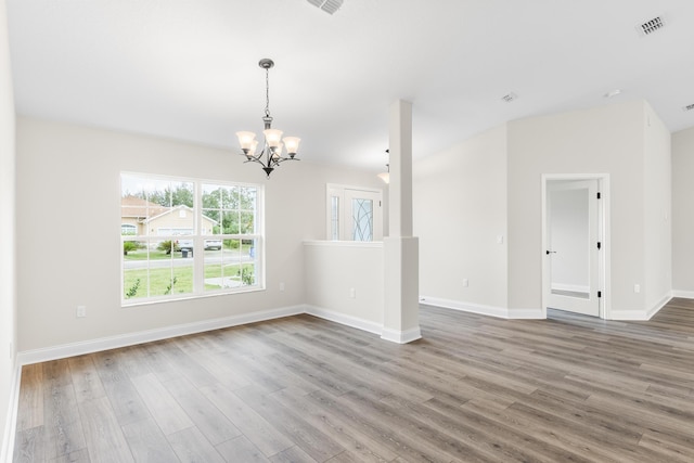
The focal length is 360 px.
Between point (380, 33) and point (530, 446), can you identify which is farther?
point (380, 33)

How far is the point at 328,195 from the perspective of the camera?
6203 millimetres

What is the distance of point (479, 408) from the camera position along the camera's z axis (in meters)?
2.62

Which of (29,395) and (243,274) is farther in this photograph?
(243,274)

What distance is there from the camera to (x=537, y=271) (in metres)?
5.20

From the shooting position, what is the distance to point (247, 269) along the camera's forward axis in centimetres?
534

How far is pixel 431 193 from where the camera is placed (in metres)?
6.46

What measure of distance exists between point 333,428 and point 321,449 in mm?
231

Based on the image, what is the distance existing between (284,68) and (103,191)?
8.23 feet

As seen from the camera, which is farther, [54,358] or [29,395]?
[54,358]

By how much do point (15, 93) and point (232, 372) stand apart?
3197 millimetres

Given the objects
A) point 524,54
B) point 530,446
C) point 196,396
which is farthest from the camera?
point 524,54

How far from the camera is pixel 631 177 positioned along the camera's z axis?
5094 mm

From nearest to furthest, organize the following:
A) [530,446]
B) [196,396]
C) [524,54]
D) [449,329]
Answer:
[530,446] < [196,396] < [524,54] < [449,329]

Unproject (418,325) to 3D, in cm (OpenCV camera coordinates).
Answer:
(87, 116, 438)

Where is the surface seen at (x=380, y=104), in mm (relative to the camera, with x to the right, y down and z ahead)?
(396, -1520, 4266)

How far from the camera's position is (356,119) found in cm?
464

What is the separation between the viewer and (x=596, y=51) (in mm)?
3627

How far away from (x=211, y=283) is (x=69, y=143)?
7.53 feet

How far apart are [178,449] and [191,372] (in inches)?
49.4

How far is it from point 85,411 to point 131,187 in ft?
8.54

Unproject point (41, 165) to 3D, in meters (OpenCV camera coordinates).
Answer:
(-3.14, -0.68, 3.66)

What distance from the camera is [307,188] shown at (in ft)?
19.4
